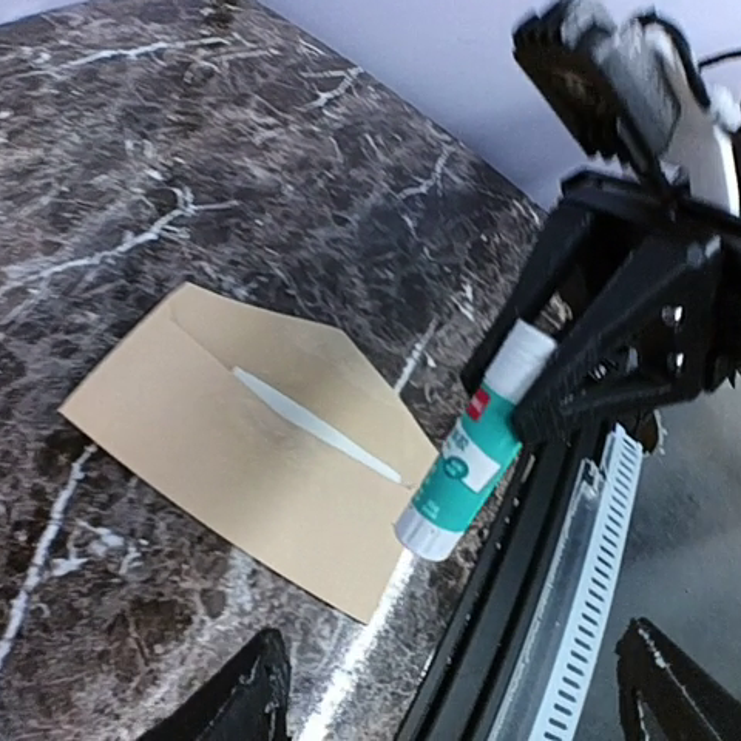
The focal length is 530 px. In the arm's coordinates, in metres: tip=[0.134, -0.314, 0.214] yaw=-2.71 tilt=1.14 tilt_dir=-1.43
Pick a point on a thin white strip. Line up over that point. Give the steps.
Thin white strip: at (290, 409)
Spot straight below the gripper: (246, 675)
Gap right in the image: about 0.002 m
Gap up in the image: about 0.163 m
Image right, in the arm's axes = (cos(yaw), sin(yaw)) = (cos(-2.71), sin(-2.71)) = (-0.908, -0.418)
Image up, in the arm's axes = (-sin(yaw), cos(yaw)) = (0.418, -0.908)
Move = gap right * image right + gap up * image up = 0.002 * (-0.908, -0.418) + 0.163 * (0.418, -0.908) = (0.066, -0.149) m
Goal = tip + move = (0.134, -0.314) + (0.066, -0.149) = (0.200, -0.463) m
Length of the move = sqrt(0.066^2 + (-0.149)^2) = 0.163 m
Lined up before the move (within 0.02 m)? 0.163 >= 0.02, so no
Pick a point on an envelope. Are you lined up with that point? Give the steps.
Envelope: at (164, 405)
Spot straight below the gripper: (246, 675)
Gap right in the image: about -0.074 m
Gap up in the image: about 0.142 m
Image right, in the arm's axes = (cos(yaw), sin(yaw)) = (cos(-2.71), sin(-2.71)) = (-0.908, -0.418)
Image up, in the arm's axes = (-sin(yaw), cos(yaw)) = (0.418, -0.908)
Move = gap right * image right + gap up * image up = -0.074 * (-0.908, -0.418) + 0.142 * (0.418, -0.908) = (0.127, -0.098) m
Goal = tip + move = (0.134, -0.314) + (0.127, -0.098) = (0.261, -0.412) m
Length of the move = sqrt(0.127^2 + (-0.098)^2) = 0.160 m
Lined up (within 0.02 m)? 0.160 >= 0.02, so no
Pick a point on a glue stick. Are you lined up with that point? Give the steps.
Glue stick: at (479, 451)
Spot straight below the gripper: (246, 675)
Gap right in the image: about 0.031 m
Gap up in the image: about 0.069 m
Image right, in the arm's axes = (cos(yaw), sin(yaw)) = (cos(-2.71), sin(-2.71)) = (-0.908, -0.418)
Image up, in the arm's axes = (-sin(yaw), cos(yaw)) = (0.418, -0.908)
Move = gap right * image right + gap up * image up = 0.031 * (-0.908, -0.418) + 0.069 * (0.418, -0.908) = (0.001, -0.076) m
Goal = tip + move = (0.134, -0.314) + (0.001, -0.076) = (0.135, -0.390) m
Length of the move = sqrt(0.001^2 + (-0.076)^2) = 0.076 m
Lined up (within 0.02 m)? 0.076 >= 0.02, so no
